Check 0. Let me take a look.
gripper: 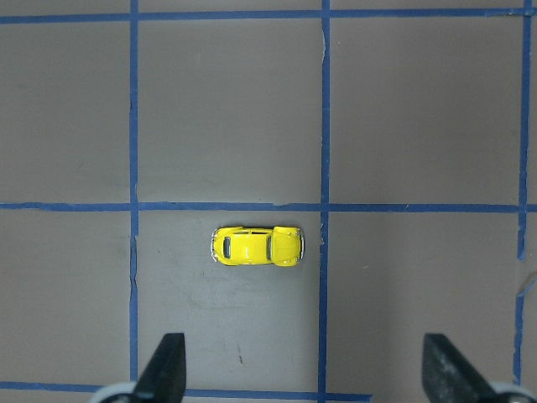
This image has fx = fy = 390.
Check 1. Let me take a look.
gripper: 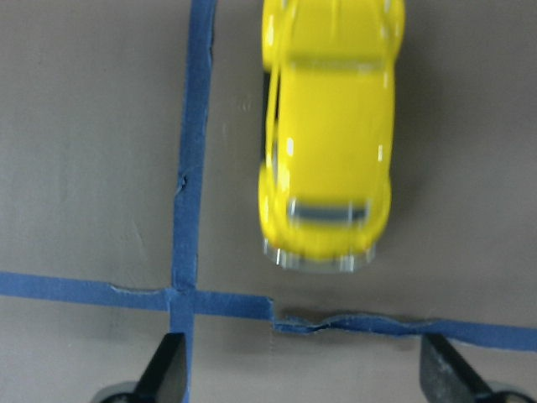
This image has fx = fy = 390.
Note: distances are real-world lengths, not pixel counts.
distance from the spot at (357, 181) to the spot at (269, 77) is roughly 6 centimeters
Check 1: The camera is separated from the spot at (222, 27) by 15 centimeters.
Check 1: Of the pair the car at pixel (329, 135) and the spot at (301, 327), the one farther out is the spot at (301, 327).
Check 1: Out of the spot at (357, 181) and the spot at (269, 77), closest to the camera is the spot at (357, 181).
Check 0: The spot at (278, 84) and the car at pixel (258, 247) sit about 20 centimeters from each other.
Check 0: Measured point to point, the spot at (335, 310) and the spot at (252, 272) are 12 centimeters apart.
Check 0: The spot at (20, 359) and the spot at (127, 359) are 14 centimeters apart.
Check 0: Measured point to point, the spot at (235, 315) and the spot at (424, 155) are 31 centimeters apart.
